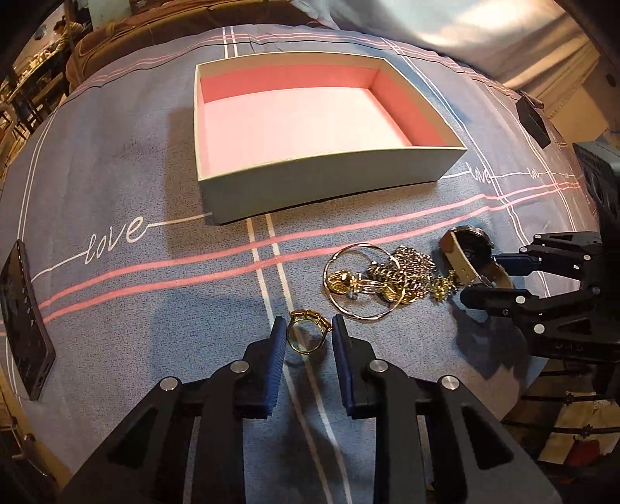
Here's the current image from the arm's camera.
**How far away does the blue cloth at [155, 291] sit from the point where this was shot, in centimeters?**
around 12.7 cm

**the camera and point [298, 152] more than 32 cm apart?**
no

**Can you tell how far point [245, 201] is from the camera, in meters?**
around 0.135 m

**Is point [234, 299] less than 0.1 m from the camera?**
no

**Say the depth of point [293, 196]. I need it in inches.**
around 5.9 in

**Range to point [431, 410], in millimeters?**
around 61 mm

